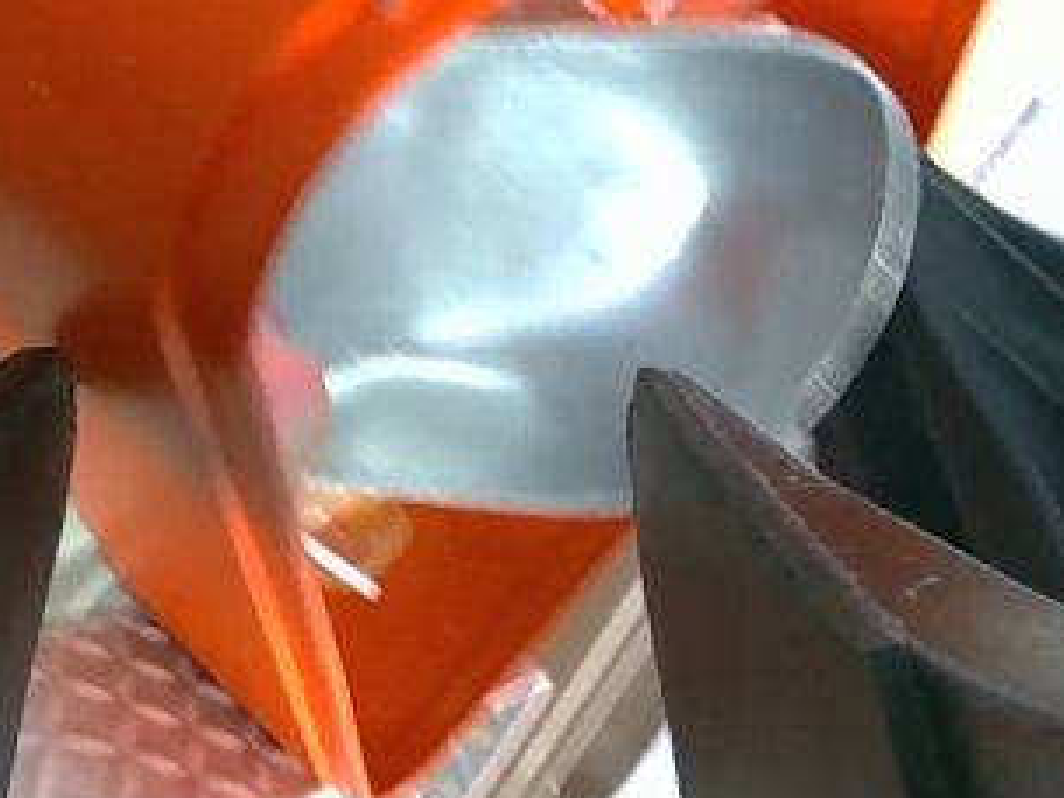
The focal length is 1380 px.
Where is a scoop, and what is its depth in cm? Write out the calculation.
Pixel: (593, 222)
Opposite edges: (595, 29), (595, 516)
Apparent size = 516 - 29 = 487 px
Real size: about 7.2 cm
Depth = focal length * real size / apparent size = 1380 * 7.2 / 487 = 20.4 cm
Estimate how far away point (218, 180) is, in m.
0.097
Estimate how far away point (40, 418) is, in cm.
13.2
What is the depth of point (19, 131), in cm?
11.0
